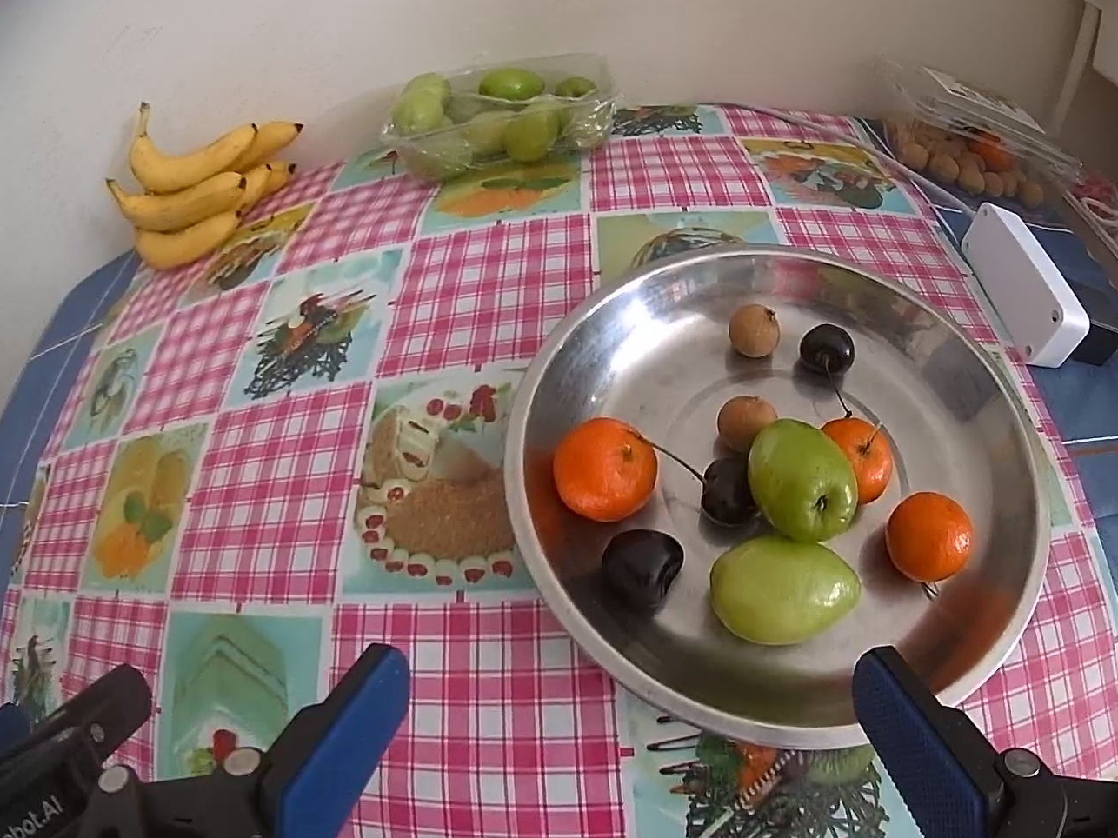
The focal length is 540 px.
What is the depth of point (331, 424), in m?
0.255
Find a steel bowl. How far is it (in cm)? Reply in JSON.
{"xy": [648, 355], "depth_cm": 25.8}
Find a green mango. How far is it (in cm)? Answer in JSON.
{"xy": [778, 591], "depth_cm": 17.1}
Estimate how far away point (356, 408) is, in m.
0.258
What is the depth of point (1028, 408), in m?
0.241
